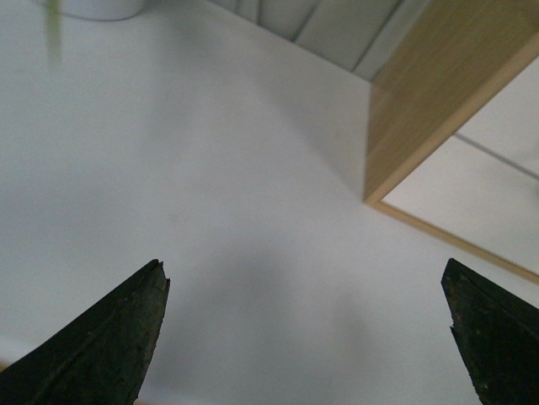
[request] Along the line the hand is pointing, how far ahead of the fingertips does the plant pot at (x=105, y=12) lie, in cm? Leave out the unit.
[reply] 36.1
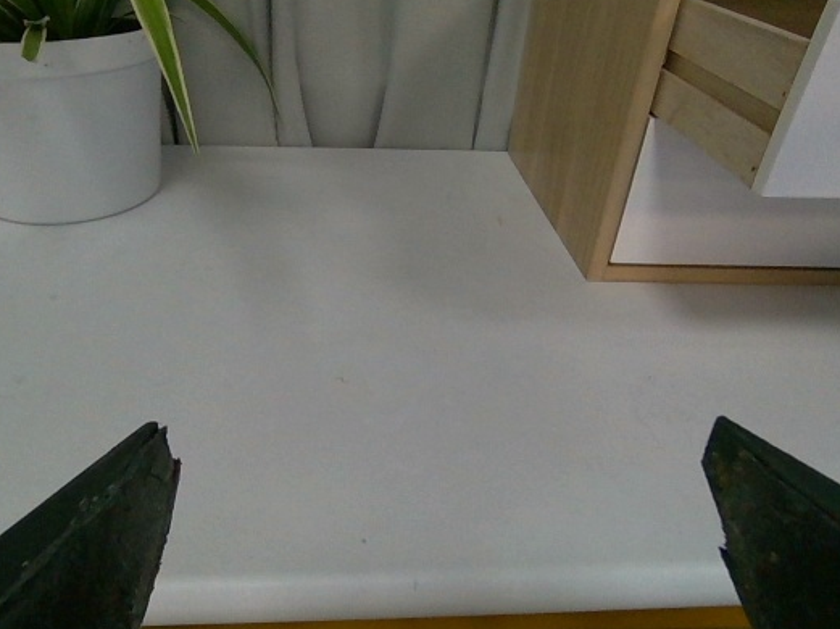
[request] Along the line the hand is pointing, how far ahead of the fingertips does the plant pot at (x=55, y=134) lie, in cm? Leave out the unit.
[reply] 37.2
